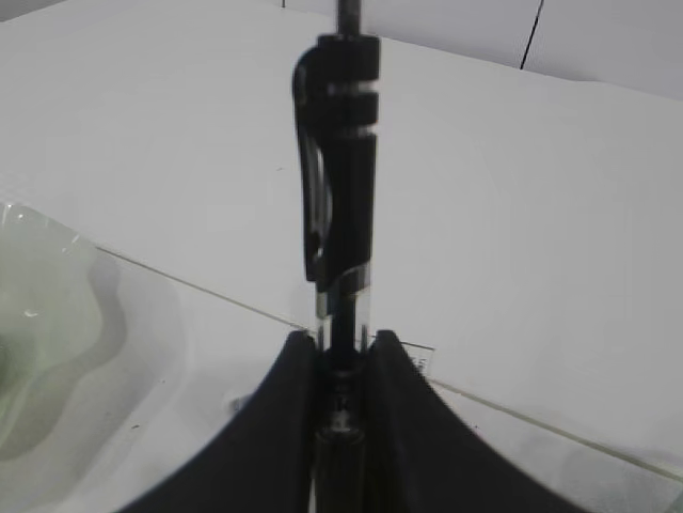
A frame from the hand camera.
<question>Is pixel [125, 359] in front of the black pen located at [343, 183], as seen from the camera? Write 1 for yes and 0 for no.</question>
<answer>0</answer>
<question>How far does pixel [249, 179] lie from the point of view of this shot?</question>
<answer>506 mm.</answer>
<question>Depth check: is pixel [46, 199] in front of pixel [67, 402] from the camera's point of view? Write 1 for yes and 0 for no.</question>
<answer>0</answer>
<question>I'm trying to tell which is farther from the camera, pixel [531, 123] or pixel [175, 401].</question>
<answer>Pixel [531, 123].</answer>
